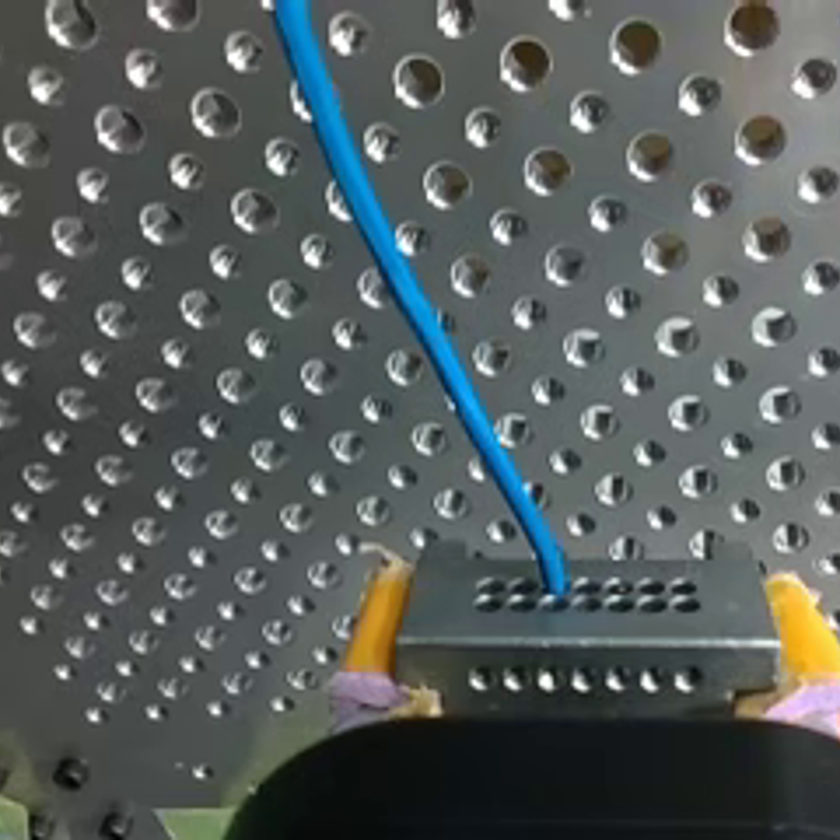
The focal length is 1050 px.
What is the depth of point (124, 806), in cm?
35.0
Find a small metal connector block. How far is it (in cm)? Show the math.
Position in the image: (656, 642)
Edges: (404, 627), (775, 636)
Apparent span = √((775 − 404)² + (636 − 627)²) = 371 px
Real span ≈ 4.0 cm
Depth = focal length × real span ÷ apparent span = 1050 × 4.0 ÷ 371 = 11.3 cm
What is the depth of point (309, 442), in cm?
24.8
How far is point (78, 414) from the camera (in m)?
0.249
